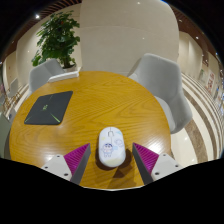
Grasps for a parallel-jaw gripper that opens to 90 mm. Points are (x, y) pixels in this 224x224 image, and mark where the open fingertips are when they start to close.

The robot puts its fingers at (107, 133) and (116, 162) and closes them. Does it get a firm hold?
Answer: No

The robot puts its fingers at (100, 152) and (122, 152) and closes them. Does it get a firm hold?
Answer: No

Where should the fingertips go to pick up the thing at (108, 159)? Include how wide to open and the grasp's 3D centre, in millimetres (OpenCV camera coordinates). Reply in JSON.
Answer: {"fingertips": [[94, 147], [128, 146]], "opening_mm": 81, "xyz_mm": [-1, 85, 197]}

